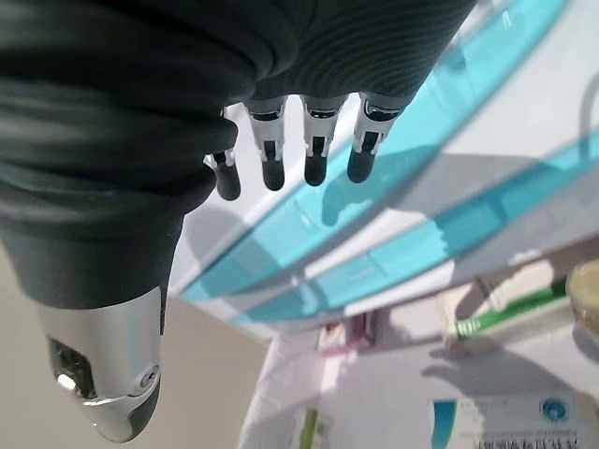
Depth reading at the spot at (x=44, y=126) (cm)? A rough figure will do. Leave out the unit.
4

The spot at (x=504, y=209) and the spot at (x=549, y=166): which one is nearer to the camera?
spot at (x=549, y=166)

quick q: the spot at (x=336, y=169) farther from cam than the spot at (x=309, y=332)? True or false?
false

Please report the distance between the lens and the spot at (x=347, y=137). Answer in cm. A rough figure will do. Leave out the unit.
18

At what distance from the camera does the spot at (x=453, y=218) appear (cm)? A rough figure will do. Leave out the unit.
19

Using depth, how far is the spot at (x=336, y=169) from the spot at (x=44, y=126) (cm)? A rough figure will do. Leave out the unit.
17

